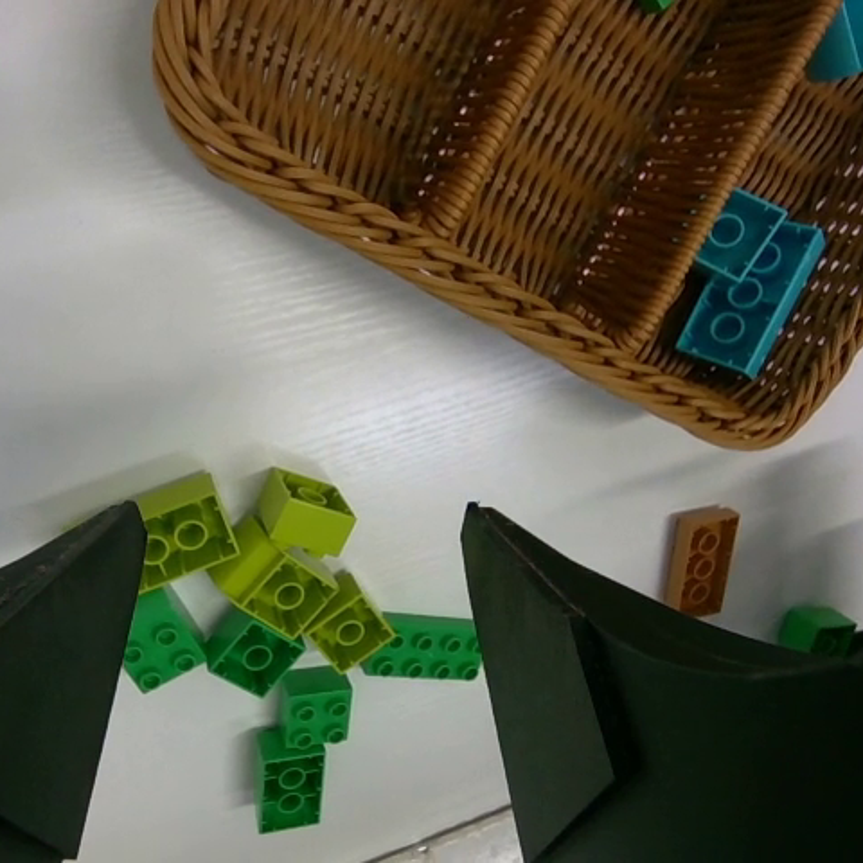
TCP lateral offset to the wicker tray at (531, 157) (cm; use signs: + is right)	9
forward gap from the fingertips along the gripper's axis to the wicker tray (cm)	18
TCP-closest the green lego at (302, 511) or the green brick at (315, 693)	green lego
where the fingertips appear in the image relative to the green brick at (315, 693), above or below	above
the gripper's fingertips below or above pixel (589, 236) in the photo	below
